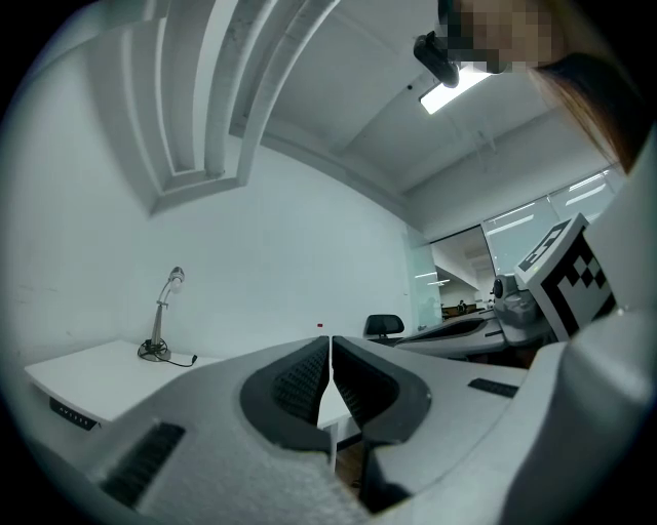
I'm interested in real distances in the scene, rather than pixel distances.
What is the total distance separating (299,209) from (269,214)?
0.251 meters

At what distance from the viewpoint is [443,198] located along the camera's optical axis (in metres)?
2.221

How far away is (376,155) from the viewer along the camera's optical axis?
213.3 centimetres

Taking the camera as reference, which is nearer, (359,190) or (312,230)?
(312,230)

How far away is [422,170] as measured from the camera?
2.273 m

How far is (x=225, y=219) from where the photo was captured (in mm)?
847

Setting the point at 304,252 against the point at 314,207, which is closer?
the point at 304,252

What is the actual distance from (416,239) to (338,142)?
1.814m

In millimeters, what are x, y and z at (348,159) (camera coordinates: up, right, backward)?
(1503, 267, -2008)

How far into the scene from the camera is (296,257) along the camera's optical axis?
105.9 cm

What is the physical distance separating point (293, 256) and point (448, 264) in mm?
4102

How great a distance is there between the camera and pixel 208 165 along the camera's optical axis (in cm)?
76.4

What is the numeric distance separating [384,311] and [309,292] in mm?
817

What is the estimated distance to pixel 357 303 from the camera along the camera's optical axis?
1267mm

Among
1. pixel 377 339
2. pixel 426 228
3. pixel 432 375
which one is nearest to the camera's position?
pixel 432 375

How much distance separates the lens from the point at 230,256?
823mm

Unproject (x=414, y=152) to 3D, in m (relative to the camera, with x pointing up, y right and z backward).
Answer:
(1.763, 1.342, -1.990)
